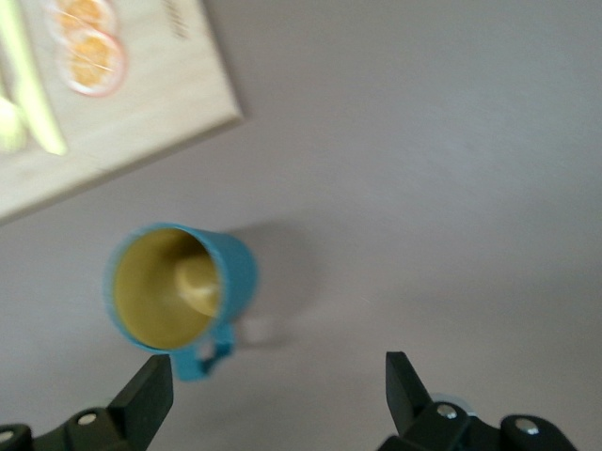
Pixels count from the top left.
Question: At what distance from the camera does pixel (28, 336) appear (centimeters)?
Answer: 34.0 centimeters

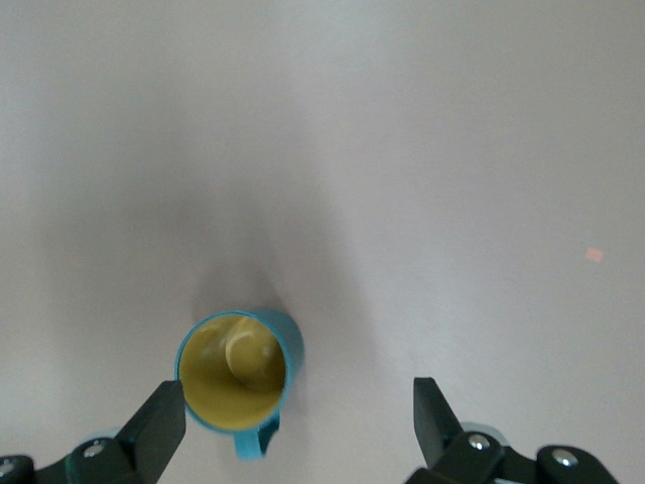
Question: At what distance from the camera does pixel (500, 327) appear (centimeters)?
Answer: 34.1 centimeters

